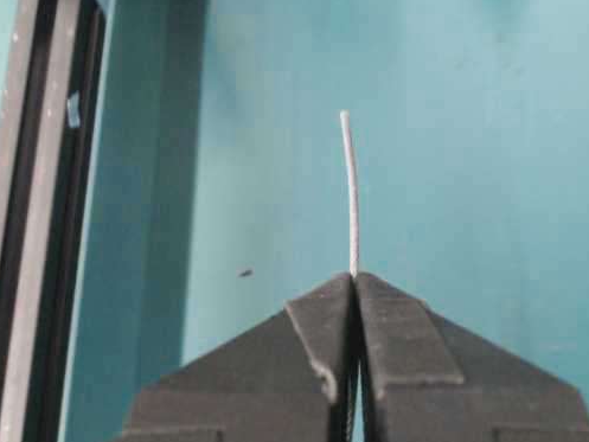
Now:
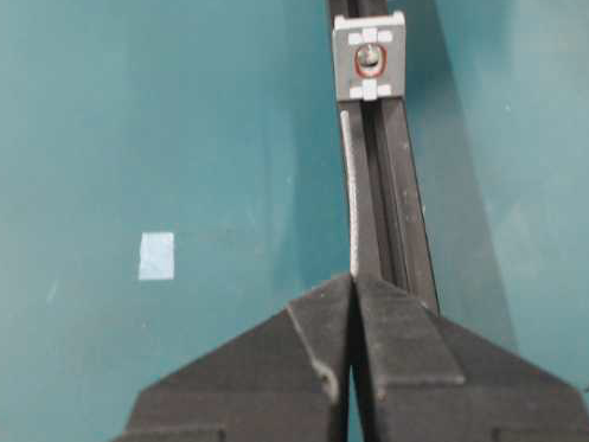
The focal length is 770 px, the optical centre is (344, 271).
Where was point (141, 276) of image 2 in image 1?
out of view
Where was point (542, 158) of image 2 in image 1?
[274, 33]
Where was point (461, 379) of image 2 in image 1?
on the gripper
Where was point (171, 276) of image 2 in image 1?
out of view
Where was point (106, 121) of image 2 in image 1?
out of view
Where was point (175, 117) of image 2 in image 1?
out of view
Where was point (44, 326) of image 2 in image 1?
out of view
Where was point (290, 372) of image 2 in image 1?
on the gripper
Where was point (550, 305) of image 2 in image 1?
[234, 190]
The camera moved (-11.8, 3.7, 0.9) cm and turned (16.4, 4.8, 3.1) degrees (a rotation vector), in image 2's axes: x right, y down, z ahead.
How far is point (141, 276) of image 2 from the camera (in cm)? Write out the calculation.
In image 1: out of view, so can't triangulate
Depth ≈ 23.8 cm
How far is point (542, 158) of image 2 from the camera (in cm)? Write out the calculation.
In image 1: (274, 33)
Lens distortion: small
Without the rotation = (274, 33) rotated by (-16.4, -4.8, -3.1) degrees = (206, 265)
Parallax in x = 206 - 542 = -336 px
Pixels from centre = 206 - 344 = -138 px
Depth = (focal length · move right - pixels from centre · move ahead) / parallax = (770 · (-11.8) - (-138) · 0.9) / (-336) = (-9086 - (-124.2)) / (-336) = -8961.8 / (-336) = 26.7 cm
